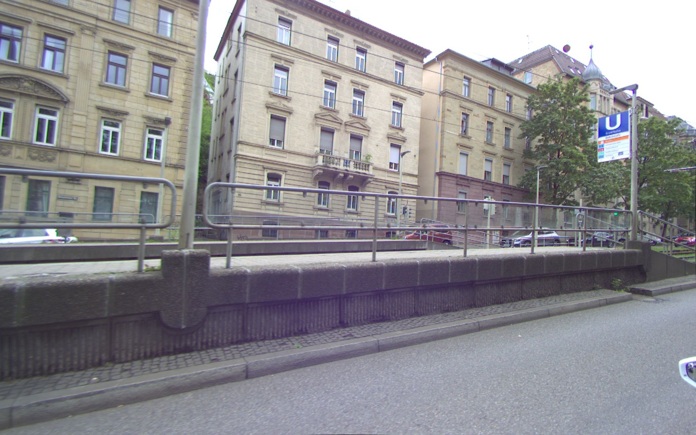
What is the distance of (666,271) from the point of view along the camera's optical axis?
9.52m

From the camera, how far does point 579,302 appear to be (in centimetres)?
636

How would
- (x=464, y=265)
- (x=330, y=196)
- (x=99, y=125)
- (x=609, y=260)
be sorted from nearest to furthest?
(x=464, y=265) → (x=609, y=260) → (x=99, y=125) → (x=330, y=196)

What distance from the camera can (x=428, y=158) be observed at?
32242 millimetres

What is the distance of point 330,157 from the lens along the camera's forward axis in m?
24.6

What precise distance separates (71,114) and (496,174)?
32.8 m

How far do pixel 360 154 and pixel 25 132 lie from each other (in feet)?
62.1

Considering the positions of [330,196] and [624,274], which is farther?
[330,196]

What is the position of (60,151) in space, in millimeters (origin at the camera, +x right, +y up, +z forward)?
(-14441, 3271, 17748)

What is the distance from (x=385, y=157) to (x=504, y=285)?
22.6 meters

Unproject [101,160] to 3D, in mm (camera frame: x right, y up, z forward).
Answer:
(-12996, 3002, 18630)

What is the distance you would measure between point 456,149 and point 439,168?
2.73m

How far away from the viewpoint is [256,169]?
22783 mm

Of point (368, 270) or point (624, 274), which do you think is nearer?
point (368, 270)

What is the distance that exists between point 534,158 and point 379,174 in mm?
15792

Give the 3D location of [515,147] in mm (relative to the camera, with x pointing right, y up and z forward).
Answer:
(16801, 7121, 36320)

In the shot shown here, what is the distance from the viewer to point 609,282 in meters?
7.67

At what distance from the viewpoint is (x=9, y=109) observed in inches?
667

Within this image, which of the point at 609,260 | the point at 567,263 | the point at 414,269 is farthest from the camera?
the point at 609,260

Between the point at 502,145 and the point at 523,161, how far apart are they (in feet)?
12.4

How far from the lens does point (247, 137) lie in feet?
73.9

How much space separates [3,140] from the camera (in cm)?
1661

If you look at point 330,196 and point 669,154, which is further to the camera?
point 669,154
